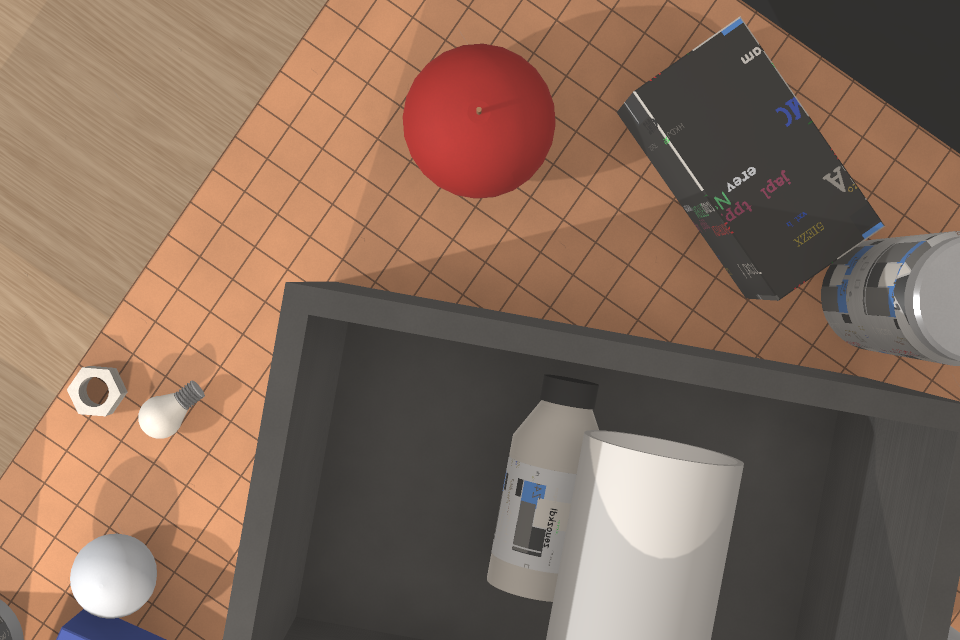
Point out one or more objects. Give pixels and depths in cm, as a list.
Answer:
- box [749, 165]: 59.9 cm
- bottle [541, 489]: 62.8 cm

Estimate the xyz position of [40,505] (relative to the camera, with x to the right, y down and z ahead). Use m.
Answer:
(-0.246, 0.104, 0.682)

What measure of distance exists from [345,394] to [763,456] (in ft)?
0.771

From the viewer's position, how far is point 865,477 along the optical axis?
0.613 m

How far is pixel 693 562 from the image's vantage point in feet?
1.877

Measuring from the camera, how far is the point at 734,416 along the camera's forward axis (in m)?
0.677

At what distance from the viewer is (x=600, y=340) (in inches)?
20.00

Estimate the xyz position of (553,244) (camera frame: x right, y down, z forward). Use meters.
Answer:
(0.041, -0.042, 0.677)

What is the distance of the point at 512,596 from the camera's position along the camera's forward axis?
2.231ft

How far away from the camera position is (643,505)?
568mm

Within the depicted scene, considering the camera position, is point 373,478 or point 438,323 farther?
point 373,478

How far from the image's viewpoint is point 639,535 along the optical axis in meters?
0.569

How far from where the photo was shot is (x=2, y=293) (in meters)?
1.413

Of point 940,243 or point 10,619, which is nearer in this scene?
point 940,243

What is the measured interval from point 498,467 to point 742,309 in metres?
0.162

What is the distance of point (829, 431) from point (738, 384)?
0.192 m

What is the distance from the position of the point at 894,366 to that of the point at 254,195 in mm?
369

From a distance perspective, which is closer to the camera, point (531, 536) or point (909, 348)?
point (909, 348)
